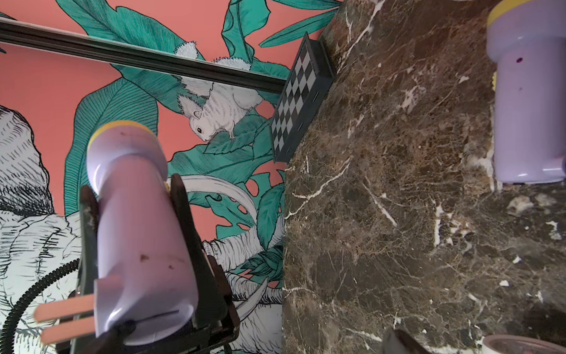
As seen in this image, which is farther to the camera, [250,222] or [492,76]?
[250,222]

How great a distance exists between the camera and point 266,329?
653 mm

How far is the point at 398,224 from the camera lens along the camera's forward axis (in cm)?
33.4

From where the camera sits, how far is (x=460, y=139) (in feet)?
0.911

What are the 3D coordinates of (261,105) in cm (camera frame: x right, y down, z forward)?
(-6.8, -19.2, 77.3)

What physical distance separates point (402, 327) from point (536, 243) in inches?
6.14

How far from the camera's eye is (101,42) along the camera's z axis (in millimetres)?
615

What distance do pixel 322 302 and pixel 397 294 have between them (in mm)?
177

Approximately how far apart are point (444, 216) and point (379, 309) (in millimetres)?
141

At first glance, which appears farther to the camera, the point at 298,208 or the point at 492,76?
the point at 298,208

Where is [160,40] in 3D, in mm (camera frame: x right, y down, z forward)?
(-302, -309, 627)

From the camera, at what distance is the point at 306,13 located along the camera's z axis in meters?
0.571

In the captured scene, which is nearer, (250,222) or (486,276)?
(486,276)

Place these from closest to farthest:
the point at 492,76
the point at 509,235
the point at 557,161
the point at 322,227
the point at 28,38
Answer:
the point at 557,161, the point at 509,235, the point at 492,76, the point at 322,227, the point at 28,38

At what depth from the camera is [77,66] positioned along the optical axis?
0.609 metres

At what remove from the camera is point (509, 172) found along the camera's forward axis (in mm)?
209

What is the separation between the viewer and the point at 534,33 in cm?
20.2

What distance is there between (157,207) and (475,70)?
302mm

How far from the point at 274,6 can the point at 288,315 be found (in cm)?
61.6

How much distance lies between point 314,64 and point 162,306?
1.621 feet

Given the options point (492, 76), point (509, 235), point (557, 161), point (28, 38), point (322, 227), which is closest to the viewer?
point (557, 161)

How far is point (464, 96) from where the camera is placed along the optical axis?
0.921 feet

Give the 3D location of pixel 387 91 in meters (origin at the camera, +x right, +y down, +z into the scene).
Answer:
(0.136, -0.105, 0.378)
